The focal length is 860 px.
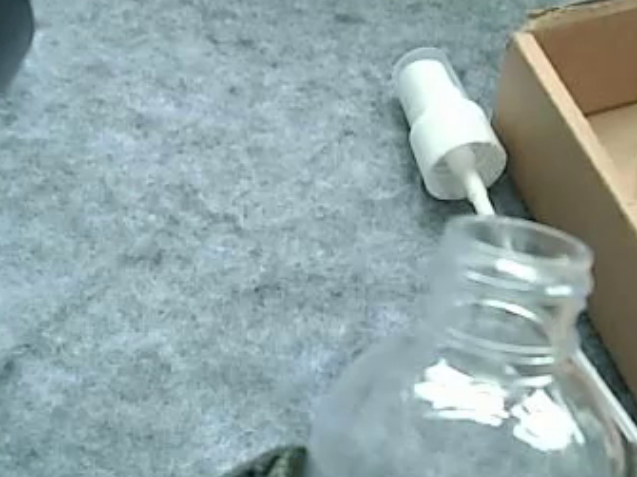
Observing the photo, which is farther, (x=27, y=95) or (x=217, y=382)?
(x=27, y=95)

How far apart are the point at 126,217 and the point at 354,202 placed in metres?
0.059

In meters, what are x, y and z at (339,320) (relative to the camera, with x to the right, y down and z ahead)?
(0.005, 0.020, 0.213)

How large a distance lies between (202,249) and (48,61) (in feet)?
0.256

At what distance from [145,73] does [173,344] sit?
3.47 inches

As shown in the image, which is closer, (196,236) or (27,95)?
(196,236)

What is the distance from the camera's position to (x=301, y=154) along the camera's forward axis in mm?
242

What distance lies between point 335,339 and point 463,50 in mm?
109

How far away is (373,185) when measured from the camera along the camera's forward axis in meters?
0.237

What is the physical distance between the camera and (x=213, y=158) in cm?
24.1

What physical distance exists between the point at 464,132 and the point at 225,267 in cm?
7.1

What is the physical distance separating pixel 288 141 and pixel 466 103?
51 mm

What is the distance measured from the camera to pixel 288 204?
0.233 meters

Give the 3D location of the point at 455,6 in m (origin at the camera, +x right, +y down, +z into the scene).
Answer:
(0.044, -0.074, 0.277)

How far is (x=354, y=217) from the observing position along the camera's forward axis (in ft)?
0.757

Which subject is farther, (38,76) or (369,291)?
(38,76)

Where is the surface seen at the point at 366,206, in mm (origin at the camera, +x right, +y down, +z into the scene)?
(13, -9, 233)

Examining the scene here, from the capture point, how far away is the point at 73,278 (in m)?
0.218

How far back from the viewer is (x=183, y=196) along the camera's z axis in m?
0.233

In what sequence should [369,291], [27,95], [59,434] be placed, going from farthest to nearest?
[27,95] → [369,291] → [59,434]

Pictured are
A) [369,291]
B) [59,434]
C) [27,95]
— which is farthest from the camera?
[27,95]

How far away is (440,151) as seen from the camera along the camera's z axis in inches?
8.71

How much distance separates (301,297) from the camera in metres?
0.216
